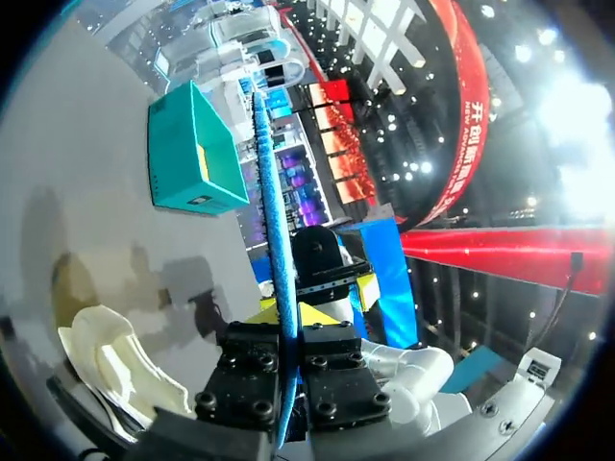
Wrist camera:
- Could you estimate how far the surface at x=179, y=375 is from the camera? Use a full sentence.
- The camera is separated from the surface at x=179, y=375 by 0.25 m.
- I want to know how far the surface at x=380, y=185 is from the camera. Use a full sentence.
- Judging by eye, the surface at x=380, y=185 is 6.48 m from the camera.
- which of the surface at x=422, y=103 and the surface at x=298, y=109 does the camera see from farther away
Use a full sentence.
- Of the two, the surface at x=422, y=103 and the surface at x=298, y=109, the farther is the surface at x=298, y=109.
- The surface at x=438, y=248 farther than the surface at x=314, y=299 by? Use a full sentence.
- Taking the surface at x=314, y=299 as the reference, the surface at x=438, y=248 is farther away by 3.77 m.
